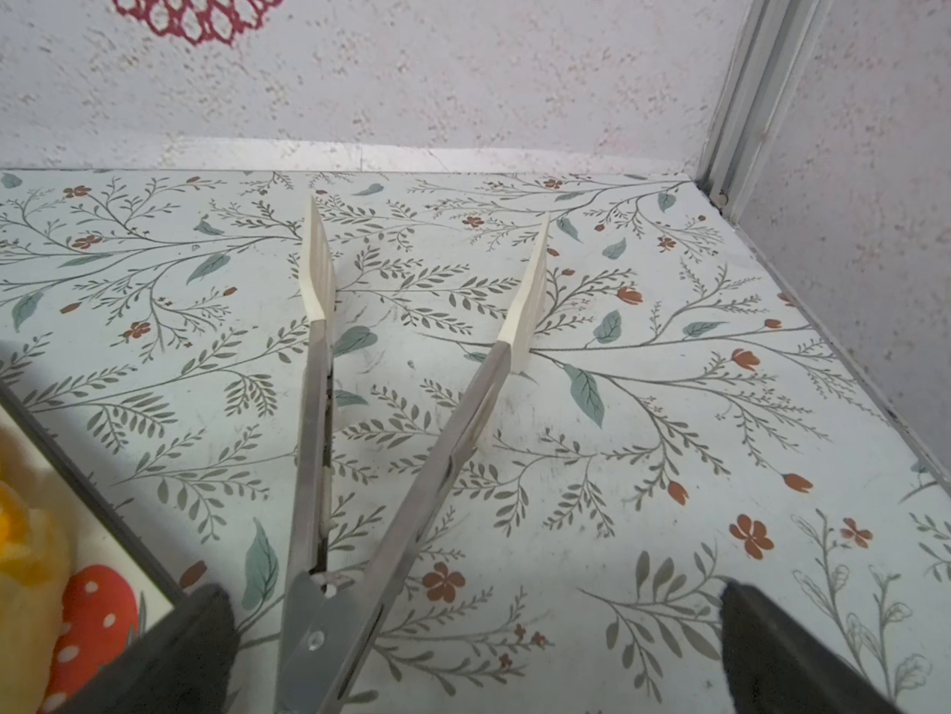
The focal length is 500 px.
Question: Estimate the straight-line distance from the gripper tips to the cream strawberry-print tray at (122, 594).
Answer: 0.146 m.

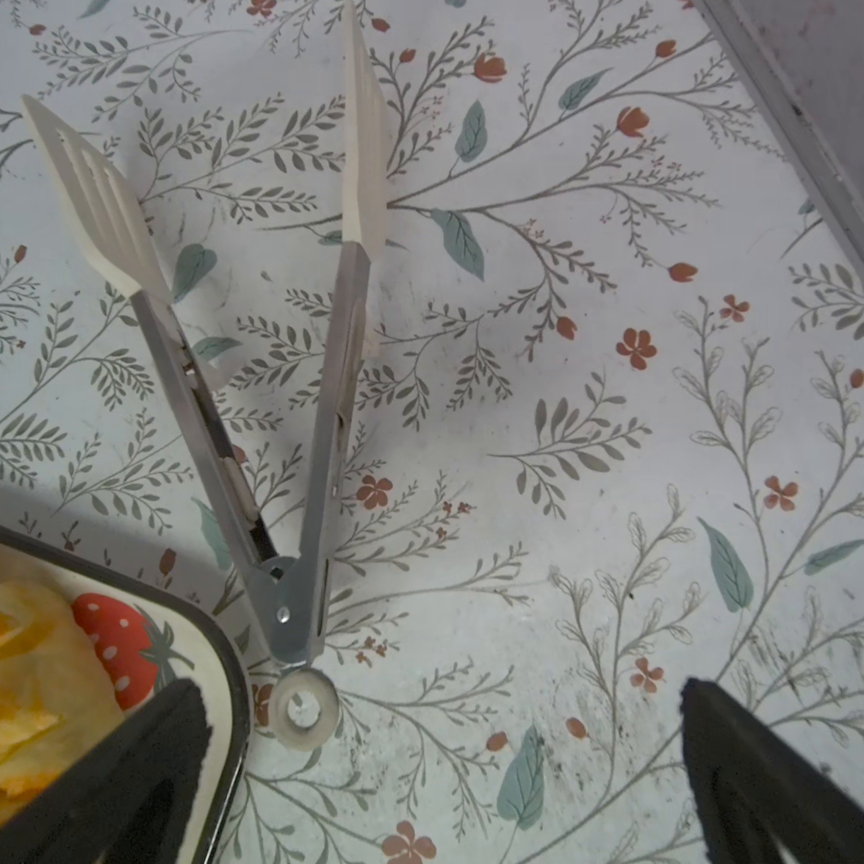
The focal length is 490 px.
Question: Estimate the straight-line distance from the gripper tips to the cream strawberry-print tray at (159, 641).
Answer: 0.159 m.

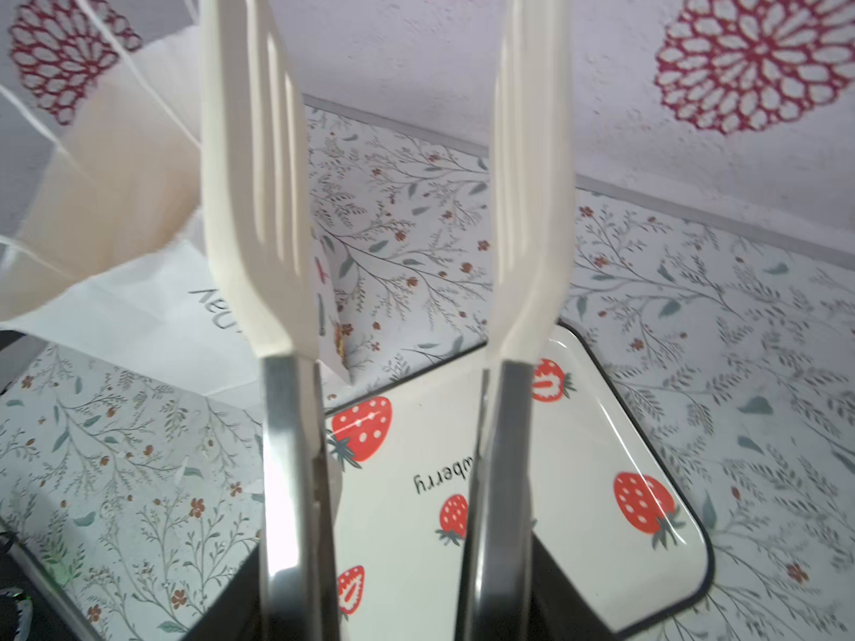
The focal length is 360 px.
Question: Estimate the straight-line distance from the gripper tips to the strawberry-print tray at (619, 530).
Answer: 0.349 m.

